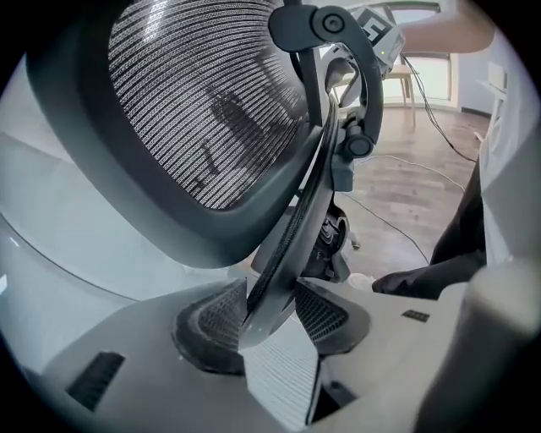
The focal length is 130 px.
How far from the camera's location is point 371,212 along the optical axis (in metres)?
0.95

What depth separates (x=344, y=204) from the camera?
113.4cm

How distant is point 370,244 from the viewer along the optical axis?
845 mm

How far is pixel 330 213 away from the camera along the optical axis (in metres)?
0.35

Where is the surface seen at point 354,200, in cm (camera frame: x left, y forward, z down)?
(-79.9, 109.5, -15.4)

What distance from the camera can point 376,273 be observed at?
0.73 metres

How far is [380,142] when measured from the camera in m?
1.19

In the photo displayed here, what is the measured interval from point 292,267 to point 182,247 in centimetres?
10.5

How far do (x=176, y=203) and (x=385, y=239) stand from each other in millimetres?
1220

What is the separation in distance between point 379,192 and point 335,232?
3.523 feet

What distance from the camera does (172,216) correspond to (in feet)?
0.30

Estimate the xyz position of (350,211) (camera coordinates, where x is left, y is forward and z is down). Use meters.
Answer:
(-0.730, 1.070, -0.047)

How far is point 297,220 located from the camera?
121 millimetres

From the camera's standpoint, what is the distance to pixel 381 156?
1.12 m

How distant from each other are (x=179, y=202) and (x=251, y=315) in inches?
4.60

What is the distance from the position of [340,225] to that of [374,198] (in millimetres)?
1004

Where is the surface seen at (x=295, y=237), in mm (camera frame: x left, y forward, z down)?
(-22, 117, 20)
